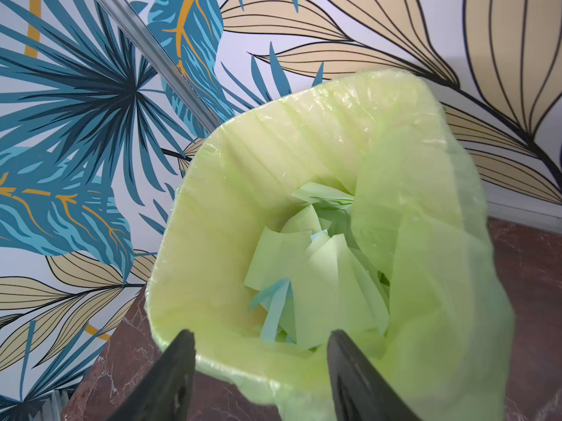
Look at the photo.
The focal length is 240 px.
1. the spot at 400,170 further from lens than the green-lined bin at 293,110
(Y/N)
N
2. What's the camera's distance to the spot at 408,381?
approximately 9.5 cm
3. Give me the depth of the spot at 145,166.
approximately 54.9 cm
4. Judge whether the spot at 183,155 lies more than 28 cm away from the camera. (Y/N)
Y
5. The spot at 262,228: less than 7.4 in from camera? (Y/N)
N
